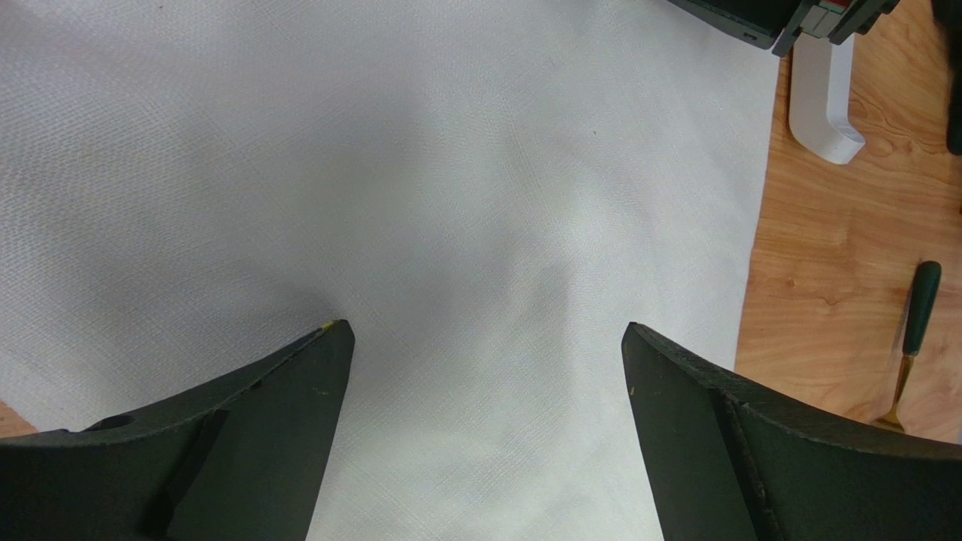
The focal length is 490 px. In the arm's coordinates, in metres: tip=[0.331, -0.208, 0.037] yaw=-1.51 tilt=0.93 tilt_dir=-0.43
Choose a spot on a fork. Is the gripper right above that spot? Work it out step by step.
Fork: pixel (918, 315)
Spot straight below the gripper: (443, 322)
Error right in the image ≈ 0.433 m
Error up in the image ≈ -0.032 m
Image right, in the arm's axes = (cos(yaw), sin(yaw)) = (cos(-1.51), sin(-1.51)) = (0.061, -0.998)
Image up, in the arm's axes = (-sin(yaw), cos(yaw)) = (0.998, 0.061)
Move = error right × image right + error up × image up = 0.433 × (0.061, -0.998) + (-0.032) × (0.998, 0.061) = (-0.006, -0.434) m
Goal = tip + move = (0.331, -0.208) + (-0.006, -0.434) = (0.325, -0.642) m
Length of the move = √((-0.006)² + (-0.434)²) = 0.434 m
Lined up (within 0.02 m)? 0.434 ≥ 0.02, so no
